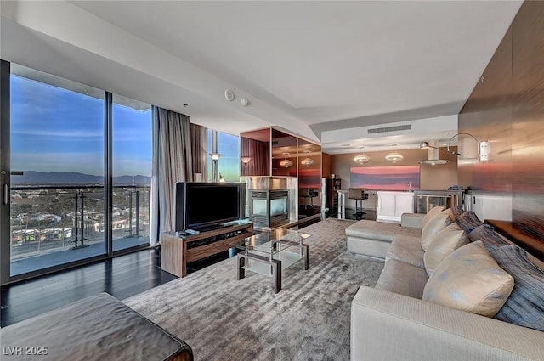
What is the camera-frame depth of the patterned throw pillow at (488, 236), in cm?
159.8
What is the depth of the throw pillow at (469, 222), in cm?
217.6
